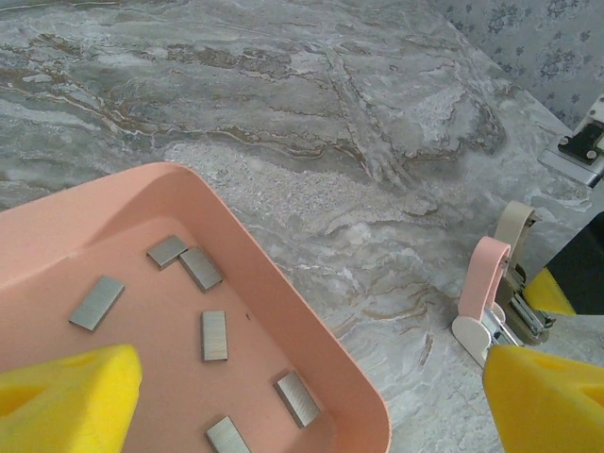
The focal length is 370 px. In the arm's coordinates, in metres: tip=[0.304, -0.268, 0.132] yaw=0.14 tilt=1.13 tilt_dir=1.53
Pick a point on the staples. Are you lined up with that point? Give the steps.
Staples: at (215, 336)
Going straight down, the gripper lands at: (233, 430)
Error right in the picture ≈ -0.015 m
Error up in the picture ≈ 0.043 m
Picture right, in the arm's axes = (cos(yaw), sin(yaw)) = (cos(0.14), sin(0.14)) = (0.990, 0.140)
Picture up, in the arm's axes = (-sin(yaw), cos(yaw)) = (-0.140, 0.990)
Move = error right · picture right + error up · picture up = -0.015 · (0.990, 0.140) + 0.043 · (-0.140, 0.990) = (-0.021, 0.040) m
New position = tip + move = (0.304, -0.268) + (-0.021, 0.040) = (0.283, -0.228) m
Length of the move = √((-0.021)² + 0.040²) = 0.045 m
Lined up (within 0.02 m)? 0.045 ≥ 0.02, so no
